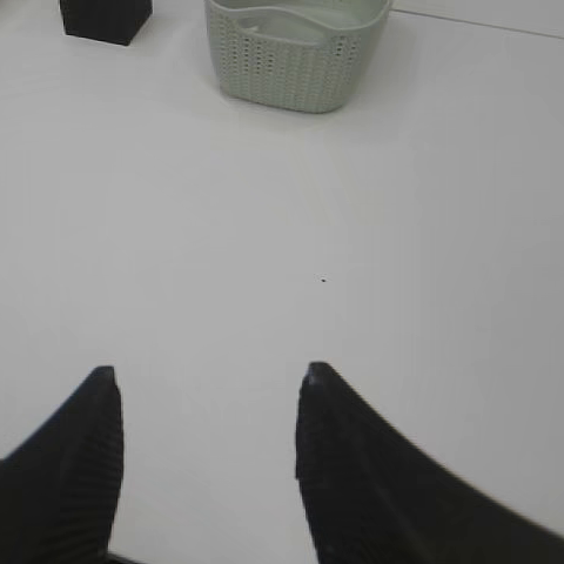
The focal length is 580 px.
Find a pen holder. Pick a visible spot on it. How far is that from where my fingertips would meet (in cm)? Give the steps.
Where the fingertips would meet: at (207, 381), depth ≈ 12.1 cm
Pen holder: at (105, 20), depth ≈ 57.8 cm
Forward = object depth - fingertip depth = 57.8 - 12.1 = 45.7 cm
Right of the fingertips ≈ -10.6 cm
Down from the fingertips ≈ -26.4 cm
Straight-line distance = √(forward² + right² + down²) = √(45.7² + (-10.6)² + (-26.4)²) = 53.8 cm
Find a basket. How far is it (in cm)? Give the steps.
Position in the image: (295, 53)
Edge pixels: (212, 56), (368, 56)
Apparent span = 368 - 212 = 156 px
Actual span ≈ 13.2 cm
Depth = focal length · actual span / apparent span = 580 · 13.2 / 156 = 49.1 cm
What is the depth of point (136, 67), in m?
0.570
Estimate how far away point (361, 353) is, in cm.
37.6
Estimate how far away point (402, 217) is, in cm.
44.8
